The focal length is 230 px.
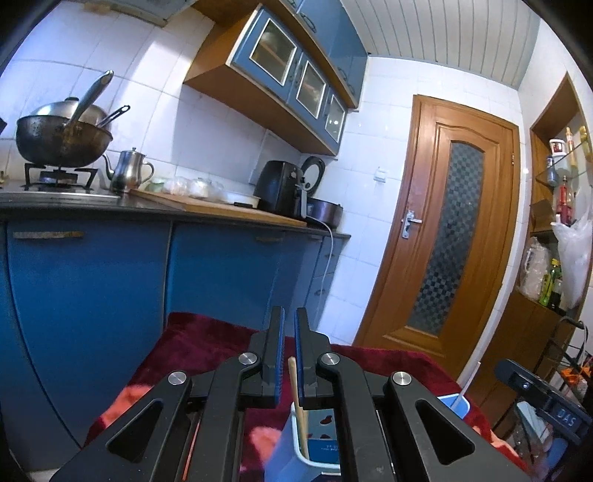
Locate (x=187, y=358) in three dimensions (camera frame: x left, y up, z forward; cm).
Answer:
(15.4, -15.6, 29.0)

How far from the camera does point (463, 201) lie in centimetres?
112.2

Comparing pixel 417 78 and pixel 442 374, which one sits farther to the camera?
pixel 417 78

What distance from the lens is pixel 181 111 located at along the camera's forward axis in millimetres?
786

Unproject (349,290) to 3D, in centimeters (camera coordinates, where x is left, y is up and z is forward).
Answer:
(-40.3, -25.7, 153.6)

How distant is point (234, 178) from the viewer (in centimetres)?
119.7

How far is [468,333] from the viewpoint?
43.58 inches

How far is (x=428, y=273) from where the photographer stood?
1.259 meters

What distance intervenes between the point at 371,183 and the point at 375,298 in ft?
2.532

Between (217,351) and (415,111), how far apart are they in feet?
5.768

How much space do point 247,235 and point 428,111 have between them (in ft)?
4.990

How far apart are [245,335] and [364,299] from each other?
1.237 m

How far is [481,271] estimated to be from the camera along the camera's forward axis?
1076 millimetres

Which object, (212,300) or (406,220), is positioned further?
(406,220)

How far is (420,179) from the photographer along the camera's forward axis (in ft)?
4.091

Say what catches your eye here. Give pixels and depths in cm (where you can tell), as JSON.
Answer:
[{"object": "wooden chopstick", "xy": [298, 400]}, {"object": "holder", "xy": [315, 437], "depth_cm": 15.3}]

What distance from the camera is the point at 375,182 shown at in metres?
1.419
